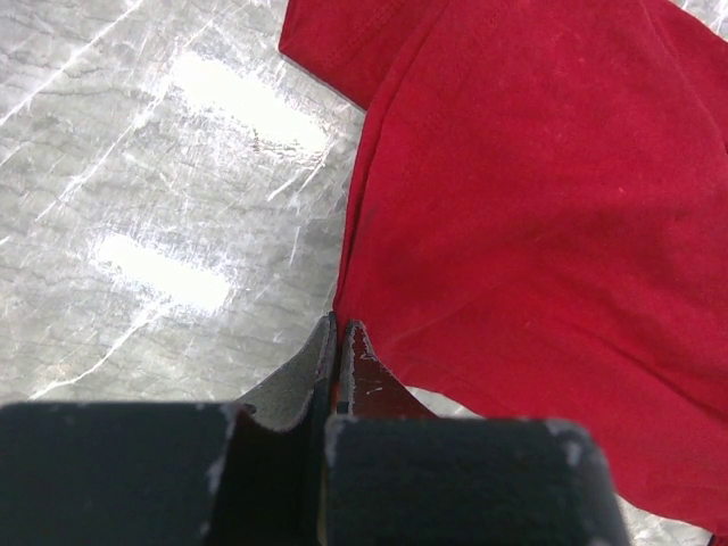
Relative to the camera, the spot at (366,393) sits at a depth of 85 mm.
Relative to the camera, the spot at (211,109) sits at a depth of 205 mm.
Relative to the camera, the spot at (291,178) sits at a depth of 218 mm.
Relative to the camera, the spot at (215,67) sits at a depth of 202 mm.
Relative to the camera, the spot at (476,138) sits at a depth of 208 mm.
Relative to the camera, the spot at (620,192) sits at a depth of 216 mm.
